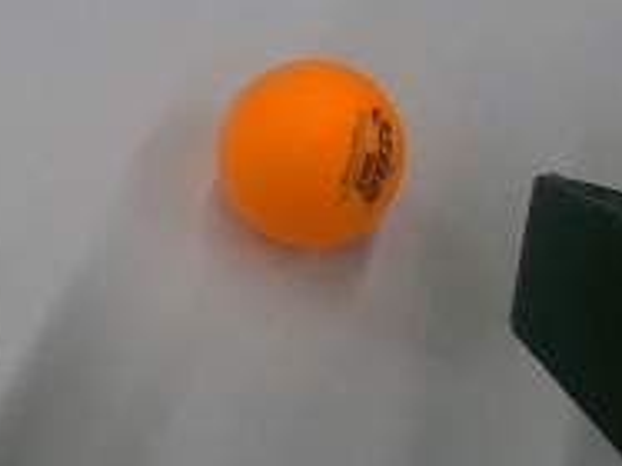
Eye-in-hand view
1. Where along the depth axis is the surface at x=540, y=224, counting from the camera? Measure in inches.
About 4.1in
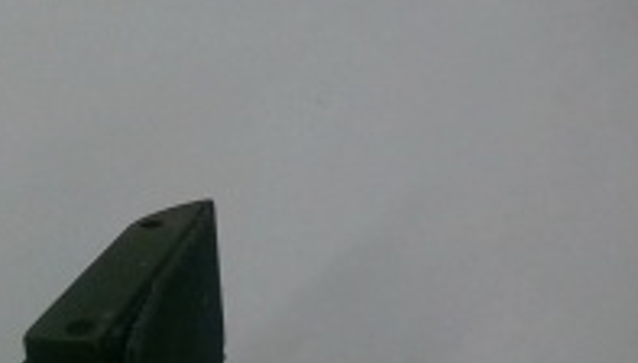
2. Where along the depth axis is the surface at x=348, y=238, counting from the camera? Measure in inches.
About 7.8in
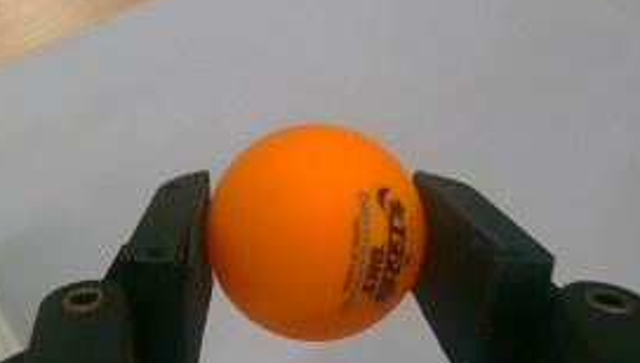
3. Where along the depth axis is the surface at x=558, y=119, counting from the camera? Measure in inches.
About 13.7in
